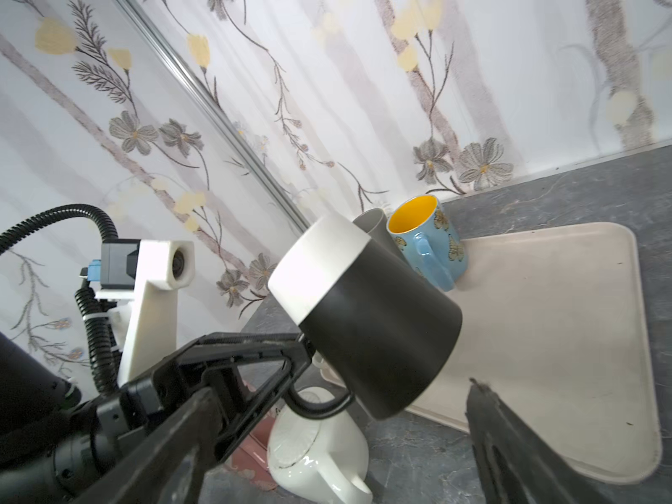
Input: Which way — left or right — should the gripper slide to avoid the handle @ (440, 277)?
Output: left
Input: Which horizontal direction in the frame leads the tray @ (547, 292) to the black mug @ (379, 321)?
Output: left
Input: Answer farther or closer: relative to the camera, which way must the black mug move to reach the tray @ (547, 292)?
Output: farther
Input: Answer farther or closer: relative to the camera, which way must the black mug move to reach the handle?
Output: farther
